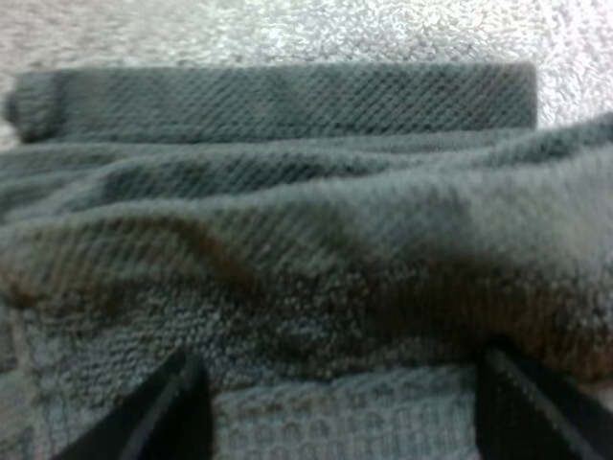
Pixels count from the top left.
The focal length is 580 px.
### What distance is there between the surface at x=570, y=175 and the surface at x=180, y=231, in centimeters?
About 6.8cm

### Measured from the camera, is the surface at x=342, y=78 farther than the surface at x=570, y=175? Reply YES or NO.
YES

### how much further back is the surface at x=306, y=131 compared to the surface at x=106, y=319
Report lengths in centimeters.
About 2.3cm

